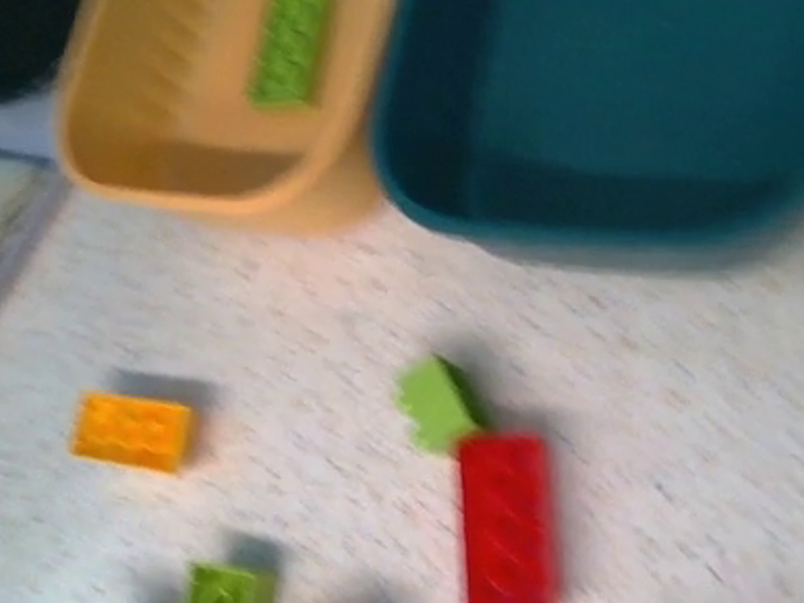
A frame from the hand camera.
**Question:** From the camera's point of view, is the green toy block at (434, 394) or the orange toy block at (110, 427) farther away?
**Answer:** the orange toy block

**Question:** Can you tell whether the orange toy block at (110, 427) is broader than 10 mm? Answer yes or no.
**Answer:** yes

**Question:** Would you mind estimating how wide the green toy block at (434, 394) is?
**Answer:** around 25 mm

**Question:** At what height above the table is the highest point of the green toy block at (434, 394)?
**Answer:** around 31 mm

